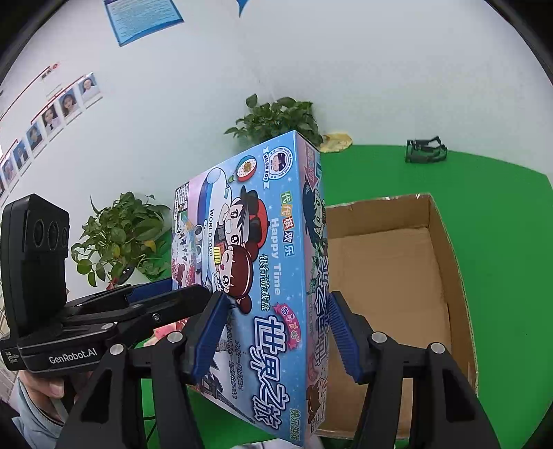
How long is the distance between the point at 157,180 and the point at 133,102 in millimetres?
462

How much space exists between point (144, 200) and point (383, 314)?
110.0 cm

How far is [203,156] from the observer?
104.6 centimetres

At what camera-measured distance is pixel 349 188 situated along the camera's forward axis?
2.023 feet

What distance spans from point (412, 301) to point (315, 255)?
250 millimetres

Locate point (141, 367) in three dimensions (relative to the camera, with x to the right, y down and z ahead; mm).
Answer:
(-52, 50, 57)

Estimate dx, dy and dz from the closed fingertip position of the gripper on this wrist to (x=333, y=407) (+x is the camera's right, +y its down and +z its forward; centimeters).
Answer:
(6.7, 17.1, 6.1)

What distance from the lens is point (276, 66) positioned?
895 millimetres

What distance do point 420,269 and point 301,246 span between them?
29.6 centimetres

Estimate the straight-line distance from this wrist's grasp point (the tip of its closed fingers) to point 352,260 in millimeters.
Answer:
283

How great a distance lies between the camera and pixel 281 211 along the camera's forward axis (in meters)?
0.11

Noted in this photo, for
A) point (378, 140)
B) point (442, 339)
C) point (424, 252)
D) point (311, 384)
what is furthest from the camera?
point (378, 140)

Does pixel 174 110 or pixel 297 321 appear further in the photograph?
pixel 174 110

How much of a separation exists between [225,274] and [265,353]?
5.4 cm

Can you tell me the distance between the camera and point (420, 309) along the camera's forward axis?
0.792ft

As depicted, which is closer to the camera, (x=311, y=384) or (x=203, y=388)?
(x=311, y=384)

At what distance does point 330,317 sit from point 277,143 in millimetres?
104

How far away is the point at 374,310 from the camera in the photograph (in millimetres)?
280

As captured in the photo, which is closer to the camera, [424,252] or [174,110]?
[424,252]

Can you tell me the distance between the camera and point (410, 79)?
0.49m

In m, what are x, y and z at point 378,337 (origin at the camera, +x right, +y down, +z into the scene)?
(0.042, 0.041, 0.073)

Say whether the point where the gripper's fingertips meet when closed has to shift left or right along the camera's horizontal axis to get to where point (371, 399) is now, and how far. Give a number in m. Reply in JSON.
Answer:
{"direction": "right", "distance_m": 0.027}

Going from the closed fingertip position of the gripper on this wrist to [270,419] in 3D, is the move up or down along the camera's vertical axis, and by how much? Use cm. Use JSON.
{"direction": "down", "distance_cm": 7.7}

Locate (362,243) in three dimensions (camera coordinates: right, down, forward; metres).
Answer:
(0.167, 0.011, 0.395)

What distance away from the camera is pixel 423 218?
32.3 centimetres

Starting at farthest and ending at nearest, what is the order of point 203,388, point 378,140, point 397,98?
1. point 378,140
2. point 397,98
3. point 203,388

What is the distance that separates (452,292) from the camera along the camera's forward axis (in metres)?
0.20
